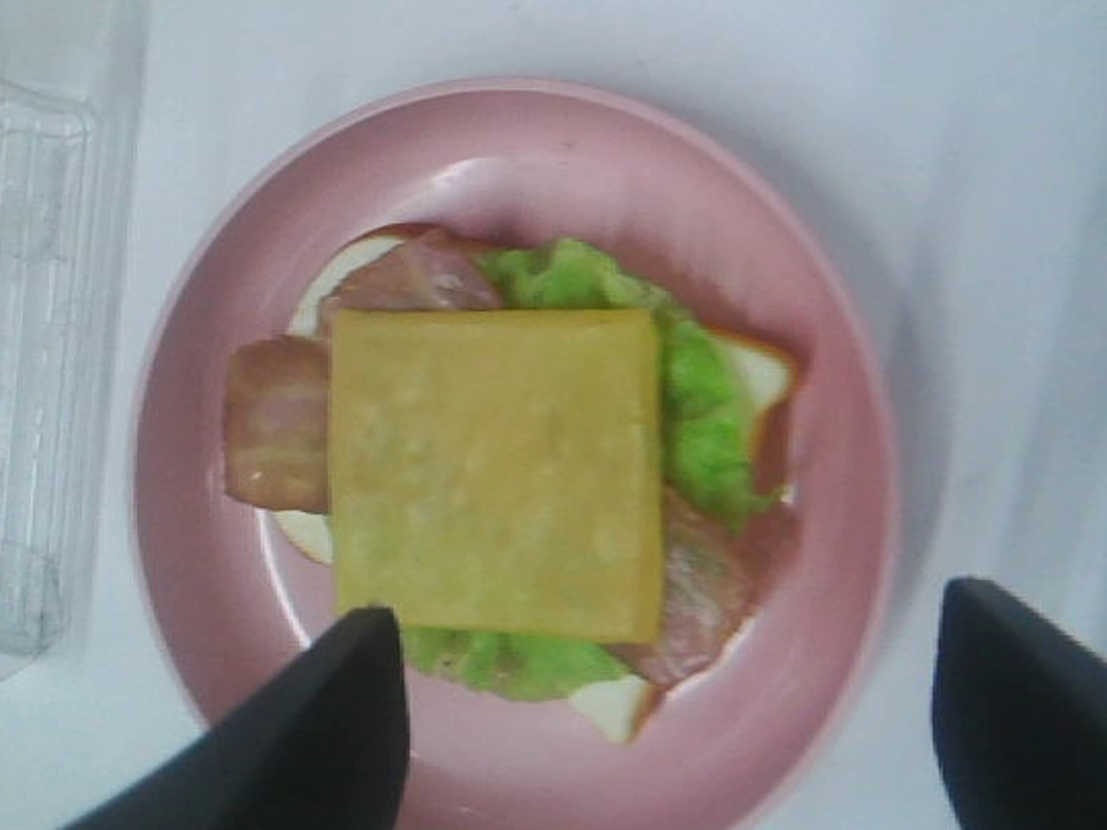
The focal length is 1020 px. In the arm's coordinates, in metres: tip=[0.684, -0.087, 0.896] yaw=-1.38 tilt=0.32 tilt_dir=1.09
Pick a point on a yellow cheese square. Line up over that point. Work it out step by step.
Yellow cheese square: at (493, 453)
Going straight down, the gripper lands at: (777, 441)
Error right in the image: about -0.068 m
Error up in the image: about -0.003 m
Image right, in the arm's axes = (cos(yaw), sin(yaw)) = (cos(-1.38), sin(-1.38)) = (0.190, -0.982)
Image up, in the arm's axes = (-sin(yaw), cos(yaw)) = (0.982, 0.190)
Move = error right * image right + error up * image up = -0.068 * (0.190, -0.982) + (-0.003) * (0.982, 0.190) = (-0.016, 0.066) m
Target = tip + move = (0.684, -0.087) + (-0.016, 0.066) = (0.668, -0.021) m
Length of the move = sqrt((-0.016)^2 + 0.066^2) = 0.068 m
Lined up before the move (within 0.02 m)? 0.068 >= 0.02, so no
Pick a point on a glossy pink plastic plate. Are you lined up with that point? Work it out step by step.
Glossy pink plastic plate: at (523, 808)
Going straight down, the gripper lands at: (777, 441)
Error right in the image: about -0.067 m
Error up in the image: about -0.107 m
Image right, in the arm's axes = (cos(yaw), sin(yaw)) = (cos(-1.38), sin(-1.38)) = (0.190, -0.982)
Image up, in the arm's axes = (-sin(yaw), cos(yaw)) = (0.982, 0.190)
Move = error right * image right + error up * image up = -0.067 * (0.190, -0.982) + (-0.107) * (0.982, 0.190) = (-0.118, 0.045) m
Target = tip + move = (0.684, -0.087) + (-0.118, 0.045) = (0.566, -0.042) m
Length of the move = sqrt((-0.118)^2 + 0.045^2) = 0.126 m
Lined up (within 0.02 m)? 0.126 >= 0.02, so no
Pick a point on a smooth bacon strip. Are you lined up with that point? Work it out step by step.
Smooth bacon strip: at (277, 378)
Going straight down, the gripper lands at: (777, 441)
Error right in the image: about -0.132 m
Error up in the image: about 0.010 m
Image right, in the arm's axes = (cos(yaw), sin(yaw)) = (cos(-1.38), sin(-1.38)) = (0.190, -0.982)
Image up, in the arm's axes = (-sin(yaw), cos(yaw)) = (0.982, 0.190)
Move = error right * image right + error up * image up = -0.132 * (0.190, -0.982) + 0.010 * (0.982, 0.190) = (-0.015, 0.132) m
Target = tip + move = (0.684, -0.087) + (-0.015, 0.132) = (0.669, 0.045) m
Length of the move = sqrt((-0.015)^2 + 0.132^2) = 0.133 m
Lined up (within 0.02 m)? 0.133 >= 0.02, so no
